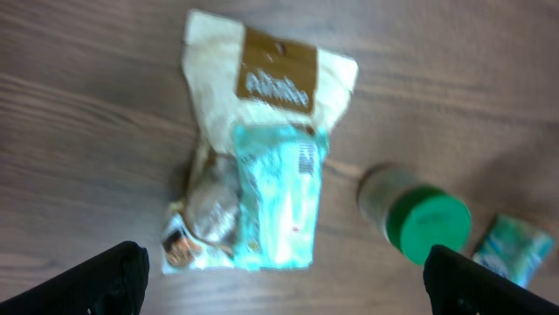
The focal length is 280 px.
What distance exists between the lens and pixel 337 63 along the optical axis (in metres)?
0.26

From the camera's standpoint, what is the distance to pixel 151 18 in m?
0.23

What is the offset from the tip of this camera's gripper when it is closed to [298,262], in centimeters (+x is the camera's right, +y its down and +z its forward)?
(1.6, 5.5, 14.7)

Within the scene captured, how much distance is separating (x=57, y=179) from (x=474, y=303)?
11.97 inches

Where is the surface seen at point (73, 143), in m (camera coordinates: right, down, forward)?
(-0.178, -0.012, 0.243)

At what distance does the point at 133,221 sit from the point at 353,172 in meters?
0.23

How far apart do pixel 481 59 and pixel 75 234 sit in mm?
438

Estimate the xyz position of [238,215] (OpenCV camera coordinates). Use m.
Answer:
(-0.036, 0.049, 0.243)

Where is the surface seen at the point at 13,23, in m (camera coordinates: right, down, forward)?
(-0.201, -0.102, 0.213)

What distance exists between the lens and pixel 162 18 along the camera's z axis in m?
0.23

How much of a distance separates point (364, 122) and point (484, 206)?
0.20m

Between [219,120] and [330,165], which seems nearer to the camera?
[219,120]

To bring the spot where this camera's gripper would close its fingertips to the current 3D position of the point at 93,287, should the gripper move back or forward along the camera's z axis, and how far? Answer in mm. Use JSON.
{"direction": "back", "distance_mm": 23}

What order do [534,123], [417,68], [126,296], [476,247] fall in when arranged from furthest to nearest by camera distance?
1. [476,247]
2. [534,123]
3. [417,68]
4. [126,296]

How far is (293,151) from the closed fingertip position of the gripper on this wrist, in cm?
13.4

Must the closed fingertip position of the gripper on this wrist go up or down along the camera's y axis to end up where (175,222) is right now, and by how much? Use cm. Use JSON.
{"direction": "down", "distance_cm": 2.2}

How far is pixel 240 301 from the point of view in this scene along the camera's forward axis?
0.32 meters

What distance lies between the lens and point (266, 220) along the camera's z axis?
226 mm

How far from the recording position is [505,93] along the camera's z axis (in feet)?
1.01

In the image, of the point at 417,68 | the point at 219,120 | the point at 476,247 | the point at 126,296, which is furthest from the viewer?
the point at 476,247

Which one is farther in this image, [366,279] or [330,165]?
[366,279]

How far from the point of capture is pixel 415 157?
0.31m

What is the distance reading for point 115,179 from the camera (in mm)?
257

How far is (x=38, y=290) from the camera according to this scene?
0.06 m

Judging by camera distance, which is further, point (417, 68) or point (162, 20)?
point (417, 68)

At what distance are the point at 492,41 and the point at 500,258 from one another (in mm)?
246

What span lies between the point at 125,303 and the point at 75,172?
213mm
